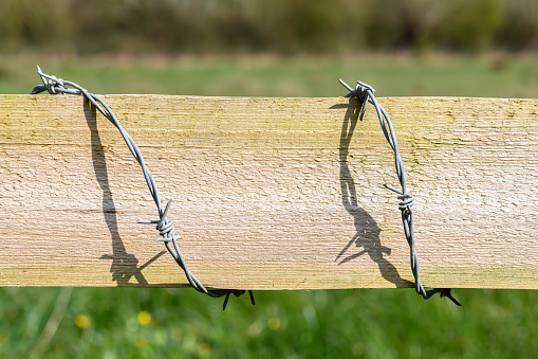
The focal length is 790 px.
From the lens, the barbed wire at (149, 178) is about 48.3 cm away.
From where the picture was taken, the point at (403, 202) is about 48.6 cm away.
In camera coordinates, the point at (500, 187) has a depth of 50.4 cm.
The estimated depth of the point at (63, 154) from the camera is 49.7 cm.
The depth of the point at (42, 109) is 49.6 cm.
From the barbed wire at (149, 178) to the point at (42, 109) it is 8.2 cm.
